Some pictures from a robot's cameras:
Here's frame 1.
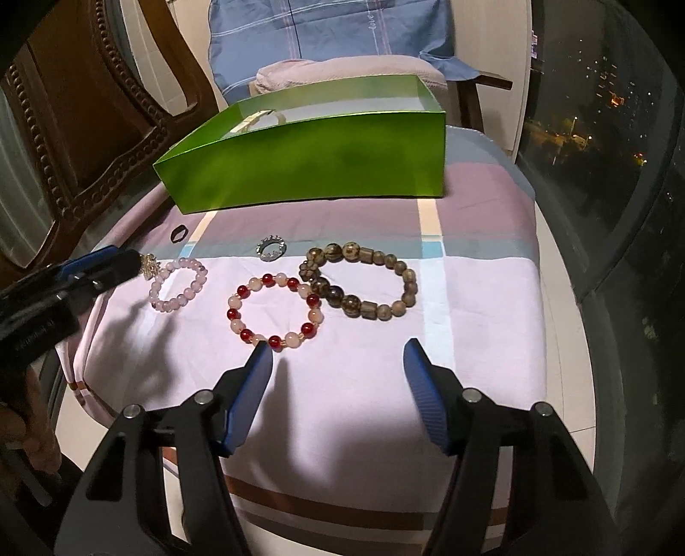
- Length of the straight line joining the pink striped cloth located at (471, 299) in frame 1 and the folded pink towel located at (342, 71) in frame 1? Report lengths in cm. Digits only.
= 41.0
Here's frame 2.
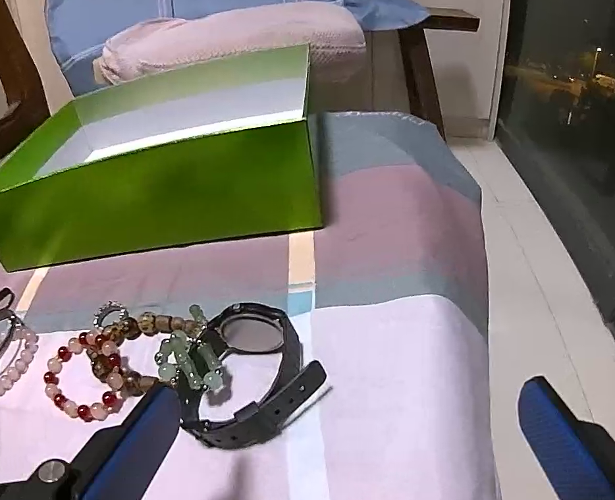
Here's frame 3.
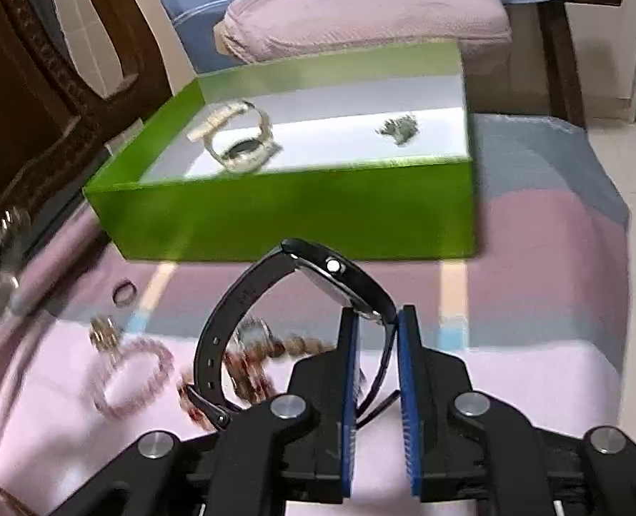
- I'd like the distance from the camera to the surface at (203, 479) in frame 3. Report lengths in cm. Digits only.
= 7.0
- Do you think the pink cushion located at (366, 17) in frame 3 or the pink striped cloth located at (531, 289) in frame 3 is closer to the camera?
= pink striped cloth
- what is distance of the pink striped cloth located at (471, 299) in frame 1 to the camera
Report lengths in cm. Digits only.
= 13.7
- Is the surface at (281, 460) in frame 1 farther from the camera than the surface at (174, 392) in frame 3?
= No
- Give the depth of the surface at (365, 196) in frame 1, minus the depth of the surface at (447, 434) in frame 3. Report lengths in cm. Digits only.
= 13.6
